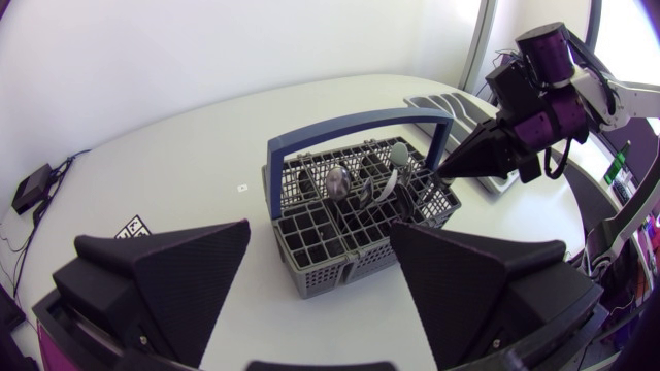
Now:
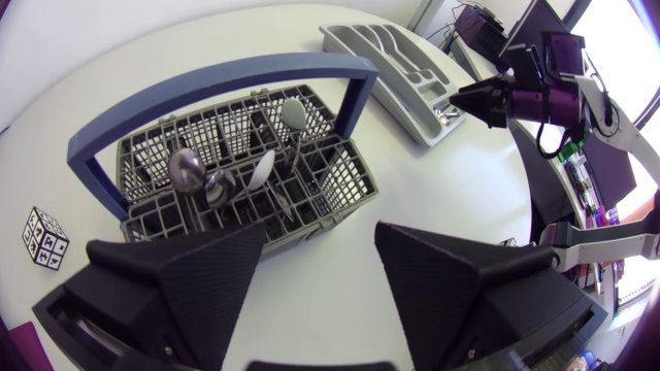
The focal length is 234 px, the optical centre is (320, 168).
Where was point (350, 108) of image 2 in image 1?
[436, 148]
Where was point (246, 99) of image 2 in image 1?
[362, 145]
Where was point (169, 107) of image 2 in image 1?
[353, 130]
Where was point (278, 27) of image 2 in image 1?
[356, 96]
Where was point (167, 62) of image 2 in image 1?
[267, 121]
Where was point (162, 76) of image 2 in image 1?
[266, 132]
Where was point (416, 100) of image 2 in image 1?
hidden
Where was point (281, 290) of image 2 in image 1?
[384, 297]
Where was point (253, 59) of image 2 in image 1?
[392, 109]
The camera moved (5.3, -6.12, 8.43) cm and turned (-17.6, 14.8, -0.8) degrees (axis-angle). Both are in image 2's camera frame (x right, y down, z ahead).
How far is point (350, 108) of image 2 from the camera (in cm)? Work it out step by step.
In image 1: (436, 148)
Lens distortion: too large to triangulate
Depth ~ 19.5 cm
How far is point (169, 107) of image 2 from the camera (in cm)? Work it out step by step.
In image 1: (353, 130)
Lens distortion: too large to triangulate
Depth ~ 9.3 cm
